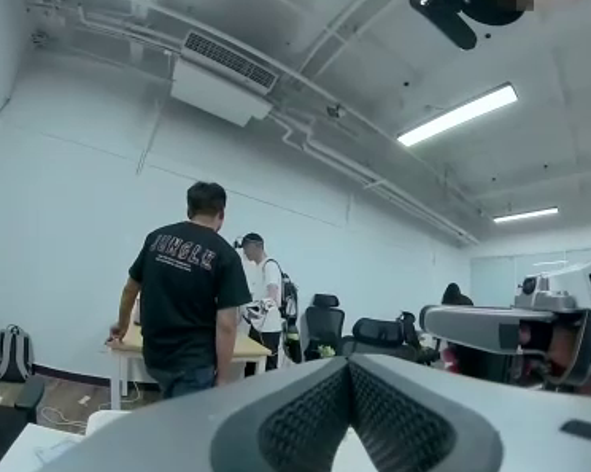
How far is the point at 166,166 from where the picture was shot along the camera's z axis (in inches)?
96.33

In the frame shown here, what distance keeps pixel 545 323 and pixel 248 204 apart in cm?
286.8

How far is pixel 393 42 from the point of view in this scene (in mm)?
1927

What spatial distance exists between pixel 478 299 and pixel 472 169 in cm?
303.2

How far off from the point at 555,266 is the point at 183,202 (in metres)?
6.498

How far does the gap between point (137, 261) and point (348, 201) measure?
303.0cm

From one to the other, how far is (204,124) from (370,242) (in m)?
2.863

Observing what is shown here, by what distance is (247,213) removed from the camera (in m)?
2.823

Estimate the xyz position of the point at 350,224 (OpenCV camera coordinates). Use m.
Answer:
(0.818, -0.170, 3.539)

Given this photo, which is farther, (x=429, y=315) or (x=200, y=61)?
(x=200, y=61)

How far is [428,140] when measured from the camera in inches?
130.71

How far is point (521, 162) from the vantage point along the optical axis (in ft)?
9.941

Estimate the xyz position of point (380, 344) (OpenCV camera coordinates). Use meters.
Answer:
(0.549, 0.736, 1.458)

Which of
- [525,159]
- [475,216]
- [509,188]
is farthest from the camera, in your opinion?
[475,216]

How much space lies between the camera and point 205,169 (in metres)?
2.643

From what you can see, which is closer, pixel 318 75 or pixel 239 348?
pixel 239 348

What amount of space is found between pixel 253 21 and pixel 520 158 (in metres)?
4.527

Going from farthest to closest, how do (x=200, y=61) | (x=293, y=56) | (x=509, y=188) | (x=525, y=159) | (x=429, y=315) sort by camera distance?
(x=509, y=188)
(x=525, y=159)
(x=293, y=56)
(x=200, y=61)
(x=429, y=315)

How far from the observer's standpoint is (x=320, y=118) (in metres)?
2.745

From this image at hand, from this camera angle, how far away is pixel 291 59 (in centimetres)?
229.7

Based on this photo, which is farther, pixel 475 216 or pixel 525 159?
pixel 475 216

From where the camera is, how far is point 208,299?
97.4 centimetres

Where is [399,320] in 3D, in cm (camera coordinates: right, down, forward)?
(153.6, 129.7, 327.7)
